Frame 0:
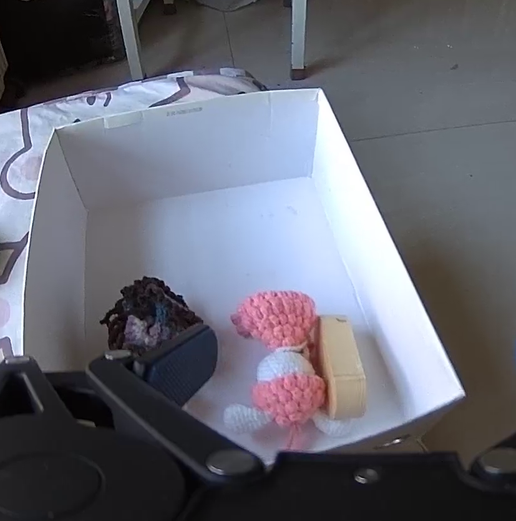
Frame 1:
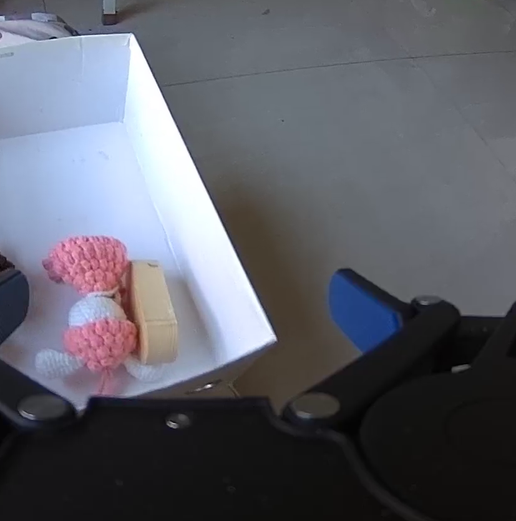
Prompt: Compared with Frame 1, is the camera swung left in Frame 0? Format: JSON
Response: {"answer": "yes"}

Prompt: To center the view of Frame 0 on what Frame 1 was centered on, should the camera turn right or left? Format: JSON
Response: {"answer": "right"}

